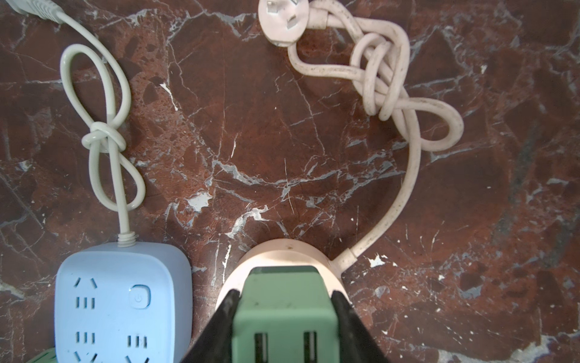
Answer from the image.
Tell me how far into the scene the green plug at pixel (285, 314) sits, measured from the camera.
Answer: 7.6 cm
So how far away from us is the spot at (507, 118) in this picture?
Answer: 16.0 cm
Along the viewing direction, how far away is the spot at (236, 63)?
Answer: 17.6 cm
